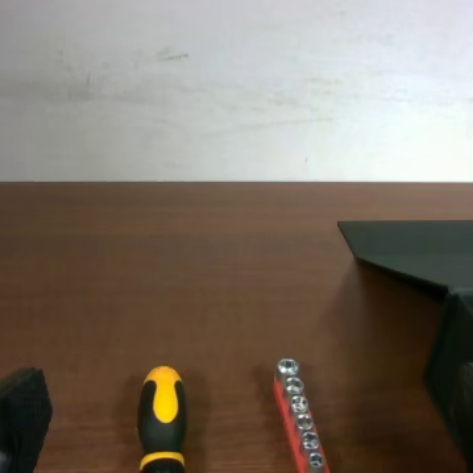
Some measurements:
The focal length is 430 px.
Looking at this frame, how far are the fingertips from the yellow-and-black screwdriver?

around 18.3 centimeters

